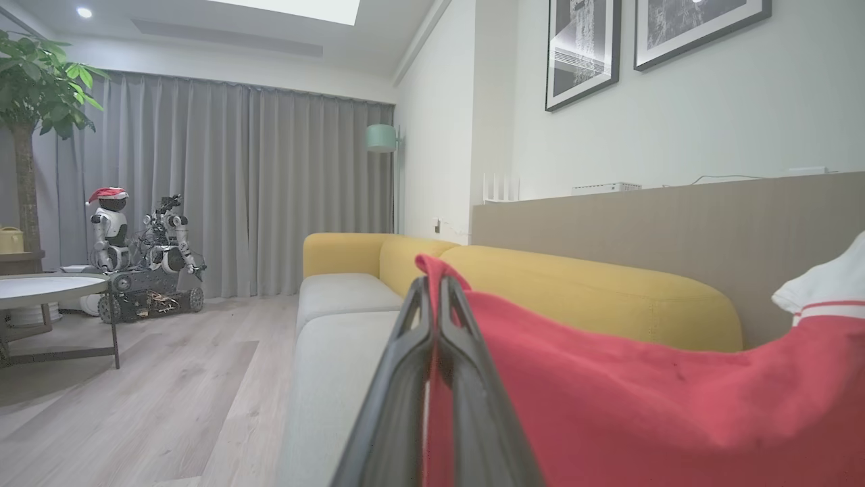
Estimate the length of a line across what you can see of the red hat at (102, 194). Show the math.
Real size ≈ 26.7 cm
Edge pixels: (90, 197), (124, 191)
Size in the image = √((124 − 90)² + (197 − 191)²) = 35 px
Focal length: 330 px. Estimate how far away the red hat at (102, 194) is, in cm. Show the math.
Depth = focal length × real size ÷ size in the image = 330 × 26.7 ÷ 35 = 251.7 cm
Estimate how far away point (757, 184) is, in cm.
66.8
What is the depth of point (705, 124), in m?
0.99
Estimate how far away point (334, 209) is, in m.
3.55
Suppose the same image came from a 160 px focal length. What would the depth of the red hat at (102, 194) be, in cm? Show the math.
Depth = focal length × real size ÷ size in the image = 160 × 26.7 ÷ 35 = 122.1 cm
